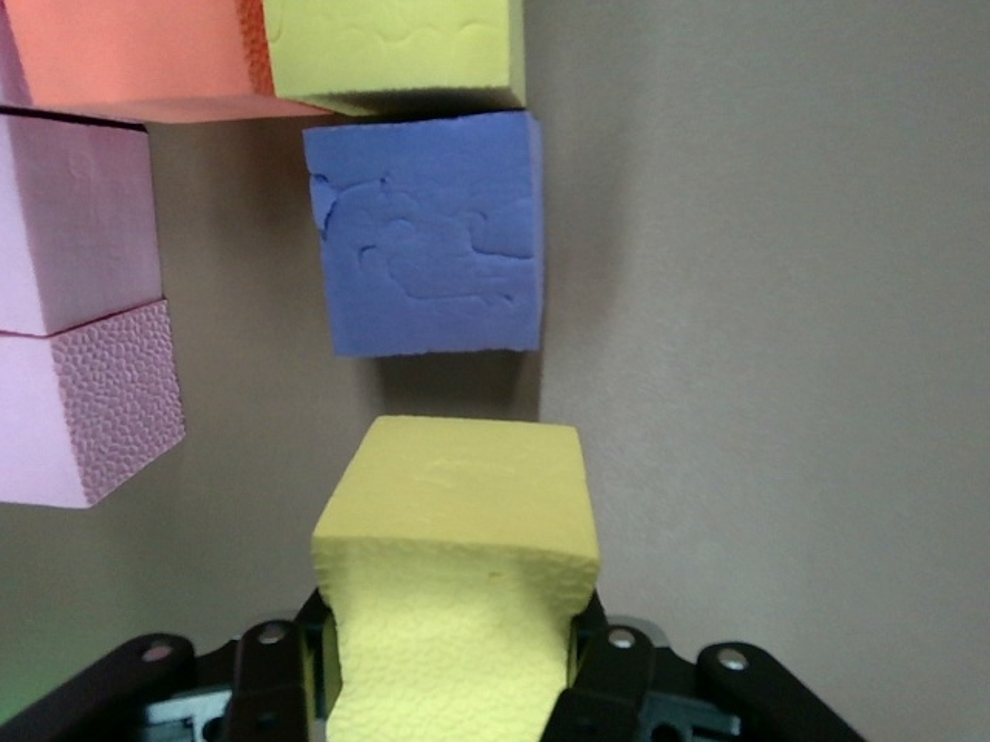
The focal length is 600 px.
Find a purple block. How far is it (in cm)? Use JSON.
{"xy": [427, 207], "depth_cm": 15.5}
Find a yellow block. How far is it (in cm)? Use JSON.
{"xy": [455, 544], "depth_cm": 12.3}
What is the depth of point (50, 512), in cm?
27.3
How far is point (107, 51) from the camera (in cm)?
15.1
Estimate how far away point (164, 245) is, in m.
0.226
